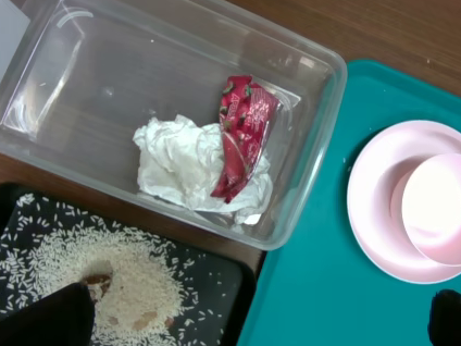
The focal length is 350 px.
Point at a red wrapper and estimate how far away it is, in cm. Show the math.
Location: (248, 102)
Endpoints: (216, 196), (255, 84)
Size in pixels = √((255 - 216)² + (196 - 84)²) = 119 px
Physical size ≈ 12.2 cm
Depth = focal length · physical size / size in pixels = 350 · 12.2 / 119 = 35.9 cm
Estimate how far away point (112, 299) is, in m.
0.361
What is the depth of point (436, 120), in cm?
43.5
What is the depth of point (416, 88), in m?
0.425
